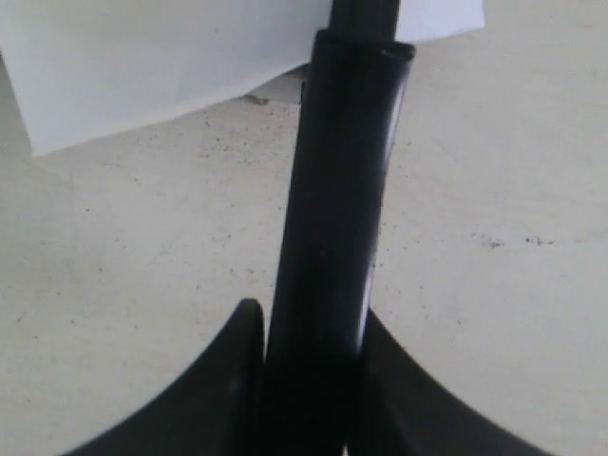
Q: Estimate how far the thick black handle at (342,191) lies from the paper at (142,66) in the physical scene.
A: 69 mm
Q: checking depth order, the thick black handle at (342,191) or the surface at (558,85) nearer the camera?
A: The thick black handle at (342,191)
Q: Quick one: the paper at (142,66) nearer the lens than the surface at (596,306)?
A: Yes
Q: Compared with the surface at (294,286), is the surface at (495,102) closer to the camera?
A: No
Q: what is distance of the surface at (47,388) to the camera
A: 159 mm
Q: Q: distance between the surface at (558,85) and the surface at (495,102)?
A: 22 mm
